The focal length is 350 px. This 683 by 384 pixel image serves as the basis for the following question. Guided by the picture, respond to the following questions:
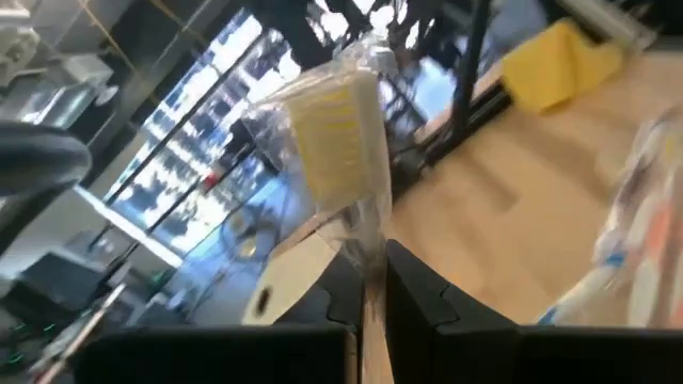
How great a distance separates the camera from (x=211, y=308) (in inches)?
140.00

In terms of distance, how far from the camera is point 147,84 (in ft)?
12.765

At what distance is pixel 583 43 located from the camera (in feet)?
1.492

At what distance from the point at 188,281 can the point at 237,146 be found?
167.5cm

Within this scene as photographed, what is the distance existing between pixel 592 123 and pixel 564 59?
10.8cm

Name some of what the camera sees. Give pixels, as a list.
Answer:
- wrapped toothbrush (339, 140)

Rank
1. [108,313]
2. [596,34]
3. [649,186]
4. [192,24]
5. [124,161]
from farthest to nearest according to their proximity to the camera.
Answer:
1. [124,161]
2. [192,24]
3. [108,313]
4. [596,34]
5. [649,186]

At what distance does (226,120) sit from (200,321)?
87.15 inches

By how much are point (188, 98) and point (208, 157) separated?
2.275 ft

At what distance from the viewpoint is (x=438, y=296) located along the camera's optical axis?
0.226 feet

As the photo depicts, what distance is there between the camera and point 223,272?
4009 mm

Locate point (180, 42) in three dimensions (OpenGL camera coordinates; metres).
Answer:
(-1.776, 1.670, -3.736)

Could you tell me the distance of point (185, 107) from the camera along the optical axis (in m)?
3.937

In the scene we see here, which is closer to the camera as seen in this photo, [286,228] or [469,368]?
[469,368]

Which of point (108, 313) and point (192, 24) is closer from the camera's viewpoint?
point (108, 313)

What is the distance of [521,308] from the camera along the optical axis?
0.311 metres

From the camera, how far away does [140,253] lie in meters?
4.070

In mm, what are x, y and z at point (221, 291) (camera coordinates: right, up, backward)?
(-1316, -1040, -3707)
